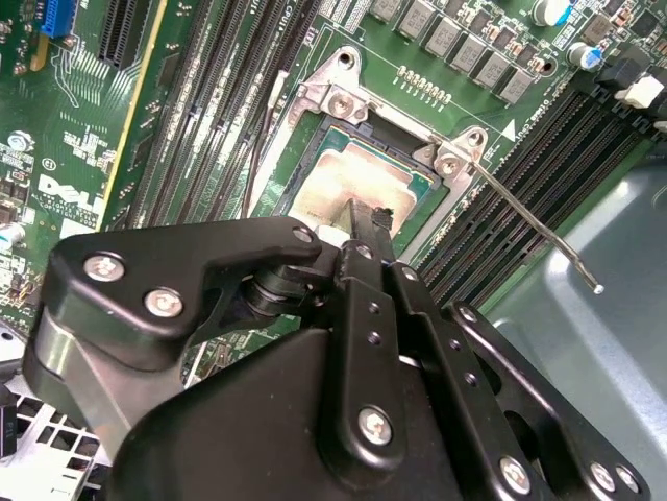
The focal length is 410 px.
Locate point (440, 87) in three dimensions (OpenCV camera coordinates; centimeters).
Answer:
(3.8, -5.7, 14.4)

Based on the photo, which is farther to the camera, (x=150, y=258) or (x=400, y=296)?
(x=400, y=296)

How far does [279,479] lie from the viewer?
56 millimetres

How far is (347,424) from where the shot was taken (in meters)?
0.061

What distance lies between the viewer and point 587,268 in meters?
0.169

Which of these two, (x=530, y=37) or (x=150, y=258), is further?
(x=530, y=37)

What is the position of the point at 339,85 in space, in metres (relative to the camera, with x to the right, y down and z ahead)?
(0.002, -0.056, 0.142)

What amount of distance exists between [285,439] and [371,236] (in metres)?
0.088

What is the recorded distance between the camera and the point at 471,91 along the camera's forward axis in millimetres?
145

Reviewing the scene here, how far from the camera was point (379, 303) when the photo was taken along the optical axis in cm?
9.7

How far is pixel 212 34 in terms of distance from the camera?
13.3 cm

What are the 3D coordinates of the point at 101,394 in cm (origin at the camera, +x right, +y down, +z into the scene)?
(-3.5, 2.2, 6.2)

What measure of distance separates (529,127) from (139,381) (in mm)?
151

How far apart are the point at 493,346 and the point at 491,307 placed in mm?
94

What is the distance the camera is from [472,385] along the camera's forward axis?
85mm

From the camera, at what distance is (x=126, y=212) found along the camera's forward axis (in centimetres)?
15.9

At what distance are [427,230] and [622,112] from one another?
0.257ft

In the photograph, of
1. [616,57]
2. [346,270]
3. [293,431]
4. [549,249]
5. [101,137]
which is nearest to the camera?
[293,431]

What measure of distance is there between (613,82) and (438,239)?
0.268 feet

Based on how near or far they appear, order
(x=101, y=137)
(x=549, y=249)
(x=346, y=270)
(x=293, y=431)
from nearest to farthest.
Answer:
(x=293, y=431), (x=346, y=270), (x=101, y=137), (x=549, y=249)

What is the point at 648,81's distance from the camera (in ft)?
0.419

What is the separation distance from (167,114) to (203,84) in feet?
0.057

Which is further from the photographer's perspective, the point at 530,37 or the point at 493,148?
the point at 493,148
